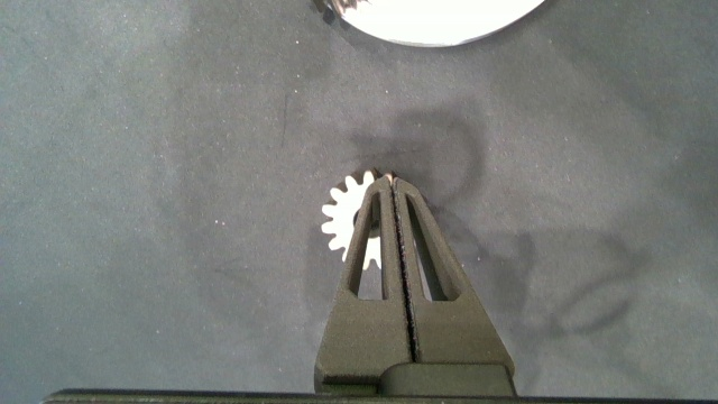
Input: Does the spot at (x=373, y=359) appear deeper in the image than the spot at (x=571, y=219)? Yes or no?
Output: no
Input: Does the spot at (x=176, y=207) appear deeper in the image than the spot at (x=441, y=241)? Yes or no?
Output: yes
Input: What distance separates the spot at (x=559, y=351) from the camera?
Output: 18.2 cm
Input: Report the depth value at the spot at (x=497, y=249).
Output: 17.5 cm
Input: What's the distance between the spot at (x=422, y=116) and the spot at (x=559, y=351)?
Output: 13.6 cm
